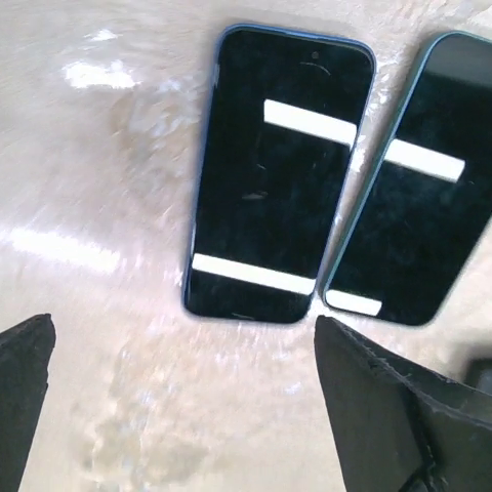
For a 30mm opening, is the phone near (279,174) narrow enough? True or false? false
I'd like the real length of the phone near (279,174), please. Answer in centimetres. approximately 15cm
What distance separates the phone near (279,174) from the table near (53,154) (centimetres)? approximately 11cm
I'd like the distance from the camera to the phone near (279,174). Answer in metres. approximately 0.21m
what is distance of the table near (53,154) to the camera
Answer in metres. approximately 0.21m
